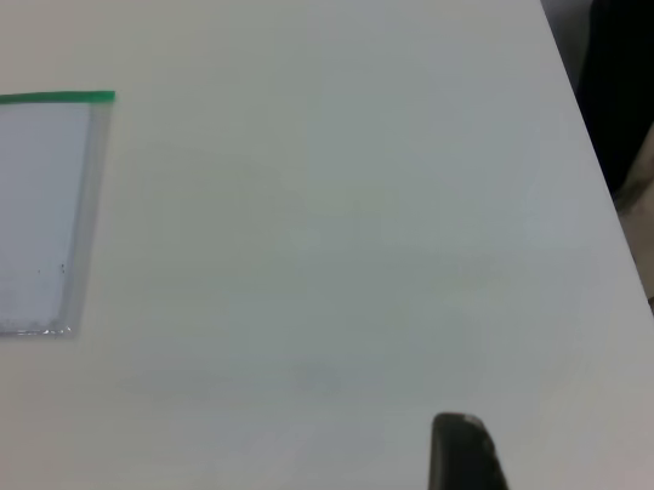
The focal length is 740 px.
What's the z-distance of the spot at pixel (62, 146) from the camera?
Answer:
22.9 in
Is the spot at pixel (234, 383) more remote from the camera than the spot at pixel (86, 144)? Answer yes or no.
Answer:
no
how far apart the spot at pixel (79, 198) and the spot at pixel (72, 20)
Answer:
7.9 in
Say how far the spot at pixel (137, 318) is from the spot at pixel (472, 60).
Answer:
13.8 in
